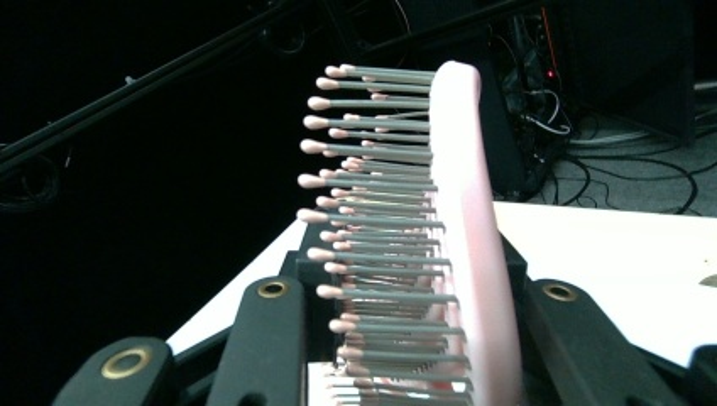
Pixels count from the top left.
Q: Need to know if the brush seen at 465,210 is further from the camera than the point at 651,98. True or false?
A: false
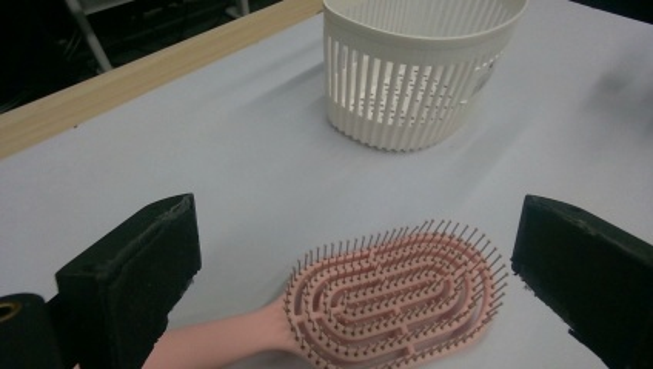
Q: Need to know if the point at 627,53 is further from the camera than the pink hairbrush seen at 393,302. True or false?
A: true
